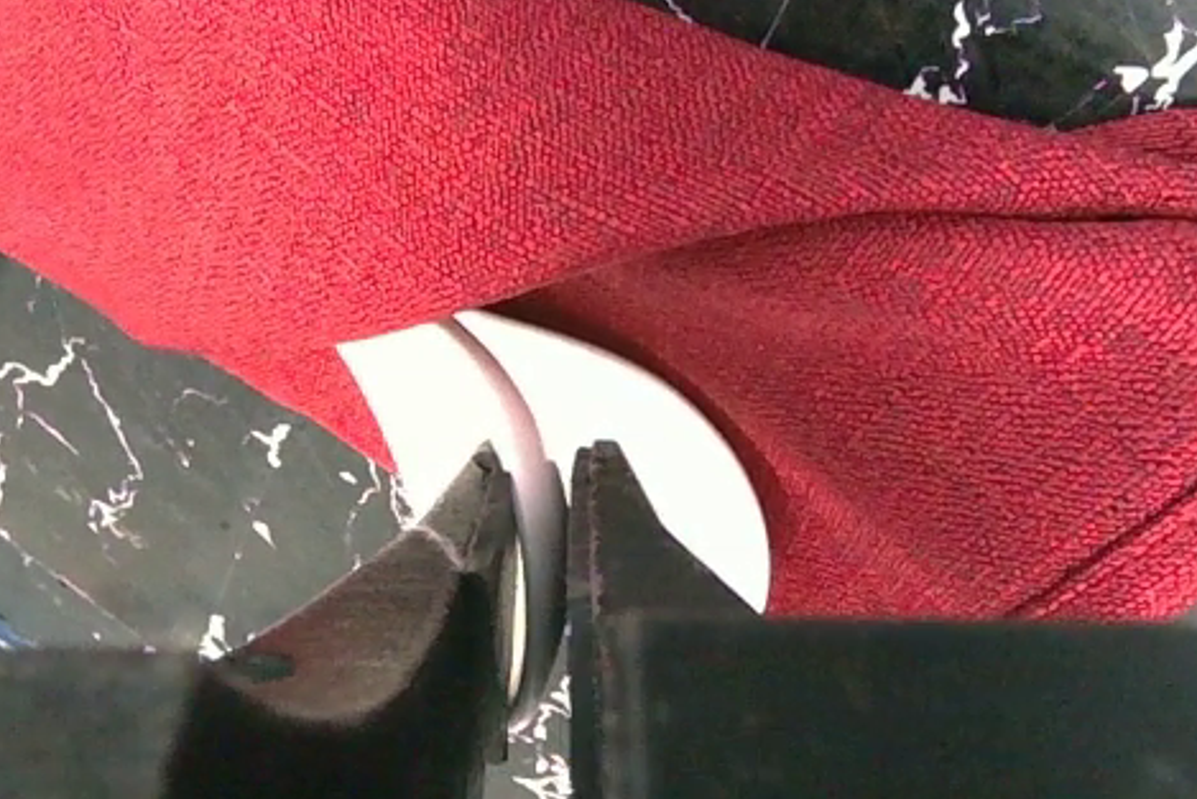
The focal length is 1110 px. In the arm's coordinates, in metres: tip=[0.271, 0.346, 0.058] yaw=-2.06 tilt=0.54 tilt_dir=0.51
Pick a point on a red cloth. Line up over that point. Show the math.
Red cloth: pixel (1042, 345)
Where the gripper would land: (644, 339)
Offset right in the image ~ 0.057 m
Offset up in the image ~ 0.021 m
Image right, in the arm's axes = (cos(yaw), sin(yaw)) = (cos(-2.06), sin(-2.06)) = (-0.470, -0.883)
Image up, in the arm's axes = (-sin(yaw), cos(yaw)) = (0.883, -0.470)
Move = offset right * image right + offset up * image up = 0.057 * (-0.470, -0.883) + 0.021 * (0.883, -0.470) = (-0.008, -0.060) m
Goal = tip + move = (0.271, 0.346) + (-0.008, -0.060) = (0.263, 0.286) m
Length of the move = sqrt((-0.008)**2 + (-0.060)**2) = 0.061 m
Already lined up (within 0.02 m)? 0.061 >= 0.02, so no
